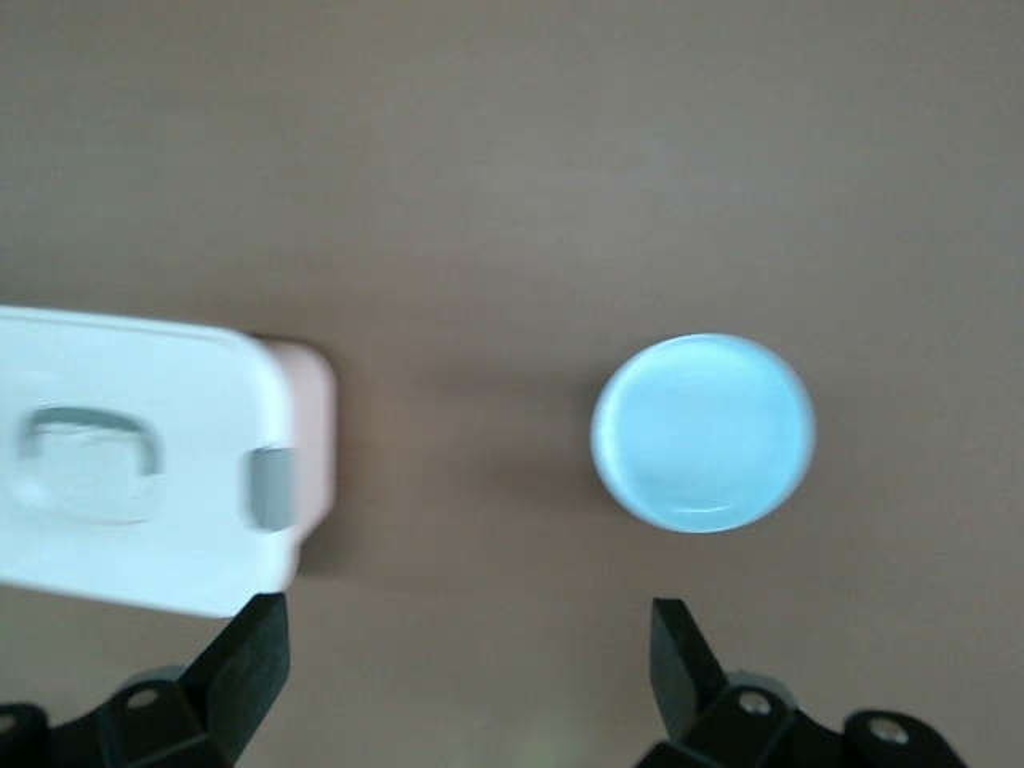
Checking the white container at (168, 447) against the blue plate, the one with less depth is the white container.
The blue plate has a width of 19 cm.
